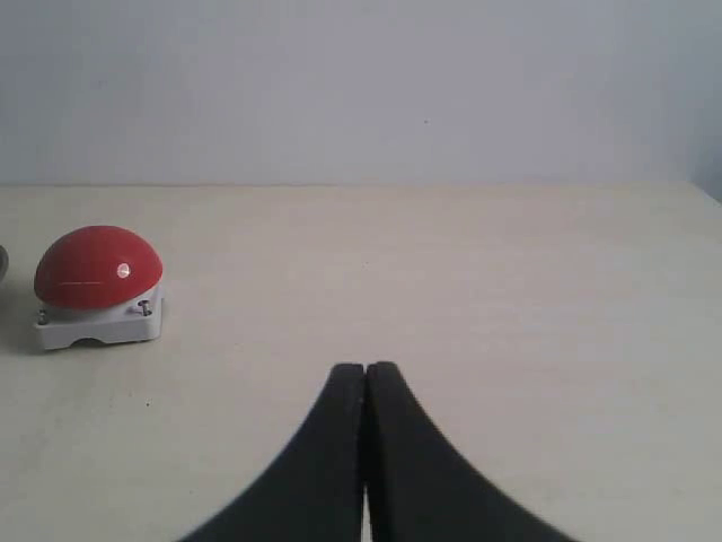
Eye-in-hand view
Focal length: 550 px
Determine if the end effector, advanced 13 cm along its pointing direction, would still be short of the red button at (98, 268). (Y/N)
Y.
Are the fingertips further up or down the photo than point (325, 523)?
The fingertips are further up in the photo.
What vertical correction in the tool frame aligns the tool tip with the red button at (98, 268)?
It's 7 cm down.
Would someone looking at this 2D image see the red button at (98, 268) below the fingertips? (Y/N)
N.
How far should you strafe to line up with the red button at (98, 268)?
18 cm to the left, roughly.
